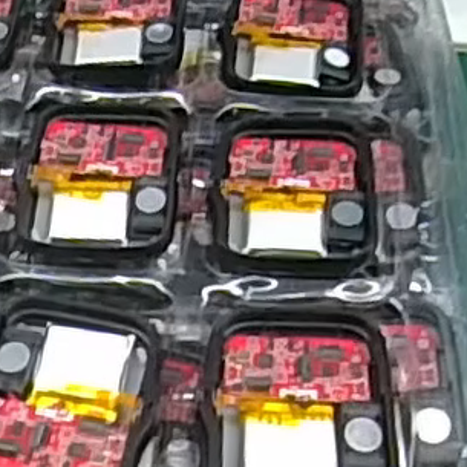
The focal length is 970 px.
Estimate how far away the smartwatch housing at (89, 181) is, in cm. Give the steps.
Edges: (17, 181), (177, 181)
Physical size: about 3.9 cm
Apparent size = 177 - 17 = 160 px
Depth = focal length * physical size / apparent size = 970 * 3.9 / 160 = 23.6 cm
